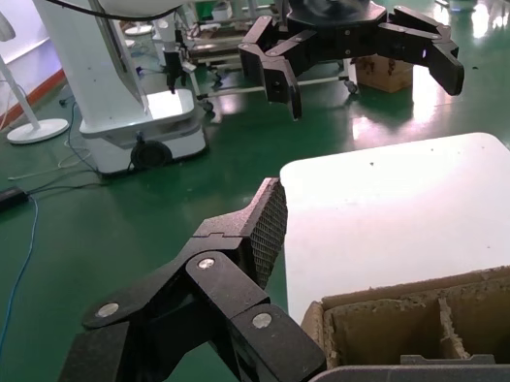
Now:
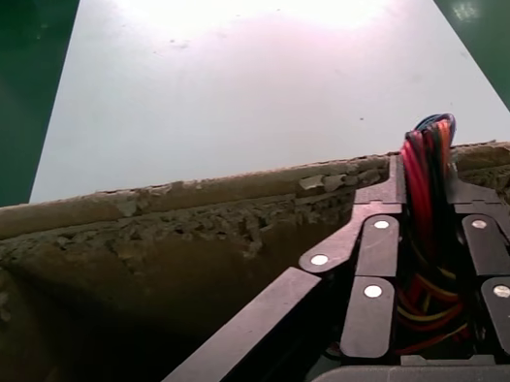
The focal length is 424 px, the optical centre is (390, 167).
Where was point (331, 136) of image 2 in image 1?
[471, 259]
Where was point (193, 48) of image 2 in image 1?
[361, 205]
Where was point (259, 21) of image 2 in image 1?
[400, 183]
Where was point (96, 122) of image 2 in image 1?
[314, 257]
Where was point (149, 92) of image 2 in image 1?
[342, 236]
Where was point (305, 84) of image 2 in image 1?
[444, 225]
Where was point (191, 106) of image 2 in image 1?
[371, 243]
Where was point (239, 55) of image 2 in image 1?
[393, 207]
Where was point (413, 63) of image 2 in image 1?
out of view
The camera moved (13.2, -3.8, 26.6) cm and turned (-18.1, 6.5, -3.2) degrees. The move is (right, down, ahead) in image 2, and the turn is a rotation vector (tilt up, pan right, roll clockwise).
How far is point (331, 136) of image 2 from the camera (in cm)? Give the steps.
Same point in image 1: (471, 259)
Lens distortion: small
Corrected for the turn = (471, 259) rotated by (18.1, -6.5, 3.2) degrees = (419, 126)
Parallax in x = 419 - 331 = 88 px
Pixels from centre = 419 - 390 = 29 px
Depth = (focal length * move right - pixels from centre * move ahead) / parallax = (424 * 13.2 - 29 * 26.6) / 88 = (5596.8 - 771.4) / 88 = 4825.4 / 88 = 54.8 cm
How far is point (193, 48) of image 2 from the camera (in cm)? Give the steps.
Same point in image 1: (361, 205)
Lens distortion: small
Corrected for the turn = (361, 205) rotated by (18.1, -6.5, 3.2) degrees = (312, 66)
Parallax in x = 312 - 193 = 119 px
Pixels from centre = 312 - 390 = -78 px
Depth = (focal length * move right - pixels from centre * move ahead) / parallax = (424 * 13.2 - (-78) * 26.6) / 119 = (5596.8 - (-2074.8)) / 119 = 7671.6 / 119 = 64.5 cm
